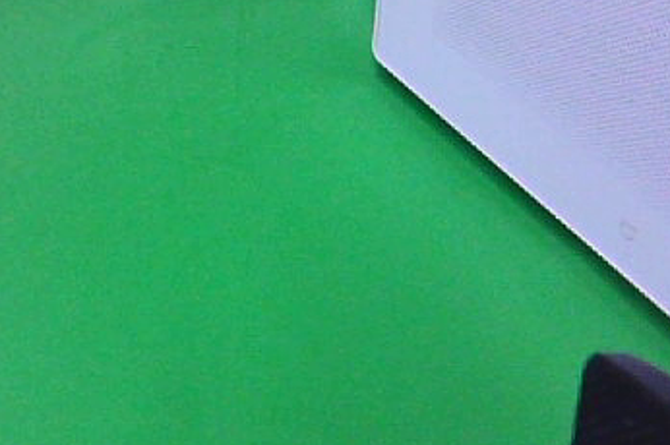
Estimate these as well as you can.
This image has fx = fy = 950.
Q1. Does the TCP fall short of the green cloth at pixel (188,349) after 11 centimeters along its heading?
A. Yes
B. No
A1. A

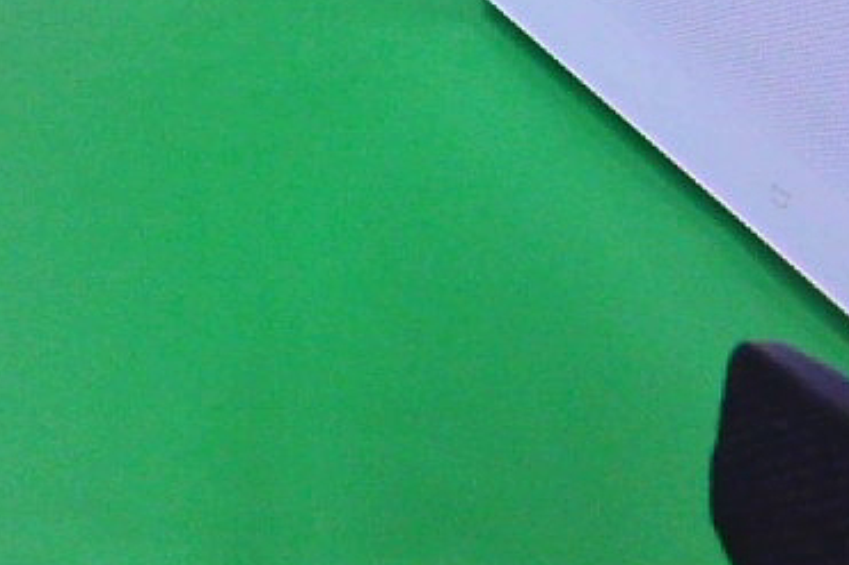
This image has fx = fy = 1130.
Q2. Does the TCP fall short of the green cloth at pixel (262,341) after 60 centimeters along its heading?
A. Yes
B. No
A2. B

